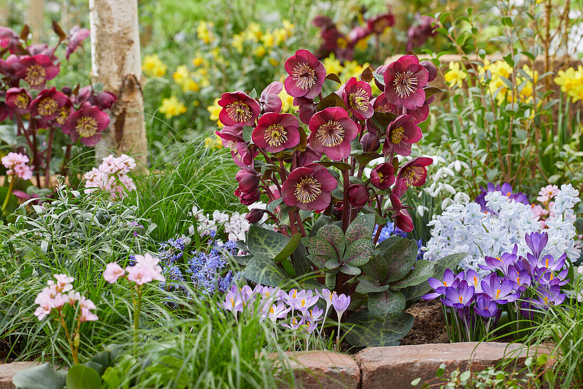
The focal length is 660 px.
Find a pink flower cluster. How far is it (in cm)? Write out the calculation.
Position in the image: (63, 297)
Endpoints: (38, 293), (95, 308)
Size in pixels = √((95 − 38)² + (308 − 293)²) = 59 px
Physical size ≈ 6.3 cm
Depth = focal length × physical size ÷ size in pixels = 660 × 6.3 ÷ 59 = 70.5 cm
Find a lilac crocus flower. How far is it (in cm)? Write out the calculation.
Position in the image: (499, 289)
Endpoints: (483, 279), (517, 299)
Size in pixels = √((517 − 483)² + (299 − 279)²) = 39 px
Physical size ≈ 4.9 cm
Depth = focal length × physical size ÷ size in pixels = 660 × 4.9 ÷ 39 = 82.9 cm
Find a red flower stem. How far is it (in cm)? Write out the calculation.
Position in the image: (35, 152)
Endpoints: (32, 118), (39, 187)
Size in pixels = √((39 − 32)² + (187 − 118)²) = 69 px
Physical size ≈ 12.8 cm
Depth = focal length × physical size ÷ size in pixels = 660 × 12.8 ÷ 69 = 122.4 cm
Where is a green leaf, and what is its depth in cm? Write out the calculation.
Position in the image: (377, 329)
Endpoints: (346, 333), (412, 326)
Size in pixels = √((412 − 346)² + (333 − 326)²) = 66 px
Physical size ≈ 8.5 cm
Depth = focal length × physical size ÷ size in pixels = 660 × 8.5 ÷ 66 = 85.0 cm
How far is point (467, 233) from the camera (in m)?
0.92
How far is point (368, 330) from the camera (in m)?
0.84
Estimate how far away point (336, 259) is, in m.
0.84
